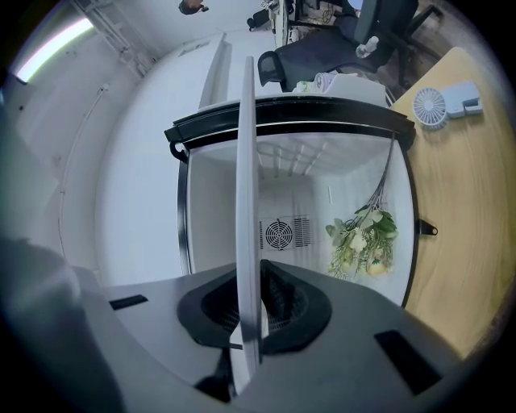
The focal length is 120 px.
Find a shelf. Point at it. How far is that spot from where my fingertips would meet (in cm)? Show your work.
Where the fingertips would meet: at (250, 261), depth: about 10.7 cm
Shelf: at (247, 202), depth: about 8.5 cm
Ahead = object depth - fingertip depth = 8.5 - 10.7 = -2.2 cm
Right of the fingertips: about 0.0 cm
Down from the fingertips: about -5.4 cm
Distance = sqrt(ahead^2 + right^2 + down^2) = sqrt((-2.2)^2 + 0.0^2 + (-5.4)^2) = 5.8 cm
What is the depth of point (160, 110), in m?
0.737
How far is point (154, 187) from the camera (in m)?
0.637
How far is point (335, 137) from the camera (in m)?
0.163
